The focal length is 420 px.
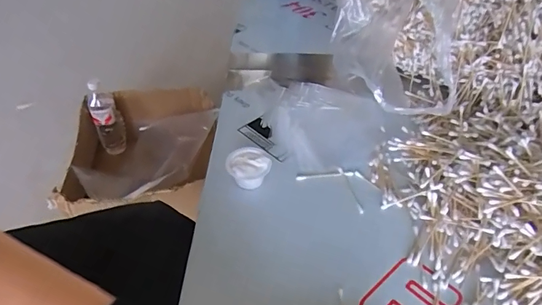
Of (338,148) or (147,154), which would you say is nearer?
(338,148)

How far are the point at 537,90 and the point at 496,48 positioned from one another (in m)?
0.078

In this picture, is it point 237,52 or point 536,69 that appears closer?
point 536,69

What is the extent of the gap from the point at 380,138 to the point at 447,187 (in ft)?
0.423

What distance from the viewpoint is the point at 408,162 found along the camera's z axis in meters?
0.525

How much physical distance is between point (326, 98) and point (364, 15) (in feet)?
0.475

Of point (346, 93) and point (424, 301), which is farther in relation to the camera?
point (346, 93)

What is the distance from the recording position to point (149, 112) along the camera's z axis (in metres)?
1.202

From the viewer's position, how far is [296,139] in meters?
0.570

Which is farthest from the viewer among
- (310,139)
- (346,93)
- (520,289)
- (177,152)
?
(177,152)

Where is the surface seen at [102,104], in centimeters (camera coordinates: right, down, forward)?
(-46.0, -13.0, 114.1)

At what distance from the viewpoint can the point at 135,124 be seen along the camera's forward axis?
1210 millimetres

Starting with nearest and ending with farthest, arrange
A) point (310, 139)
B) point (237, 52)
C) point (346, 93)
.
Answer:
point (310, 139)
point (346, 93)
point (237, 52)

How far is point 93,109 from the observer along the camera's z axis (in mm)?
1104

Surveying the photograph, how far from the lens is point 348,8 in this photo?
0.632 metres

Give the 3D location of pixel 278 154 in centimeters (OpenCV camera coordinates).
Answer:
(1.0, 0.2, 56.6)

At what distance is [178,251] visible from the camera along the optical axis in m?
0.473

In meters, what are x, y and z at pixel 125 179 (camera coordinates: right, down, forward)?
(-0.376, 0.069, 1.079)

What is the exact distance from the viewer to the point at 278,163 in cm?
55.6

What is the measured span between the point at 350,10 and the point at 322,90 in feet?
0.425

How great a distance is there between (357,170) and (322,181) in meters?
0.046

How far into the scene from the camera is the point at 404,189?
0.508m

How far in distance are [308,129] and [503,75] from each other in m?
0.273
